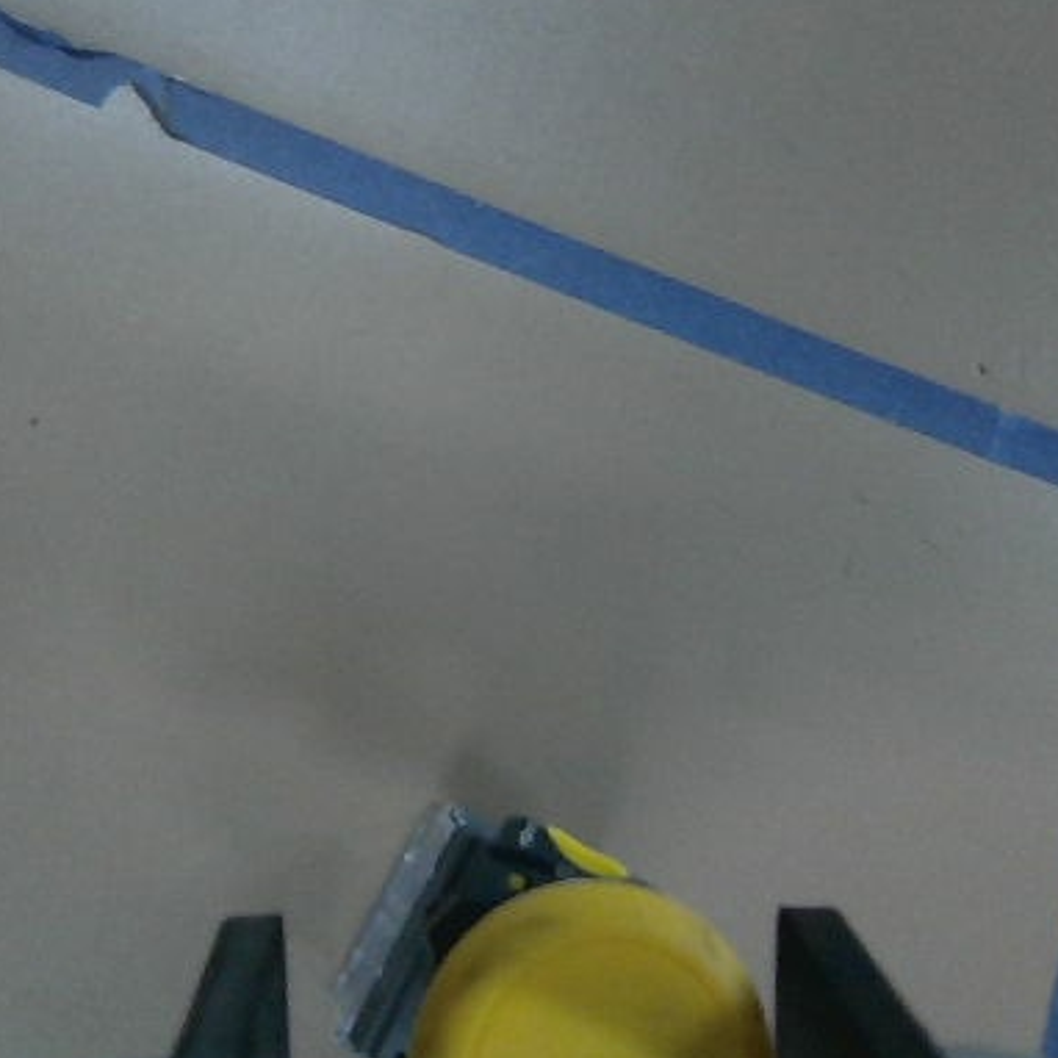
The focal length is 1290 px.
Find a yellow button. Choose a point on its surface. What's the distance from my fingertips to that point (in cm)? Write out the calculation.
Where the fingertips would meet: pixel (528, 985), depth ≈ 16.0 cm
Yellow button: pixel (588, 1031), depth ≈ 14.1 cm
Ahead = object depth - fingertip depth = 14.1 - 16.0 = -1.9 cm
Right of the fingertips ≈ 0.5 cm
Down from the fingertips ≈ -0.2 cm
Straight-line distance = sqrt(ahead^2 + right^2 + down^2) = sqrt((-1.9)^2 + 0.5^2 + (-0.2)^2) = 2.0 cm
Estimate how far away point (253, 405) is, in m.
0.213
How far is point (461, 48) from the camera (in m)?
0.227
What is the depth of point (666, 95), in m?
0.233
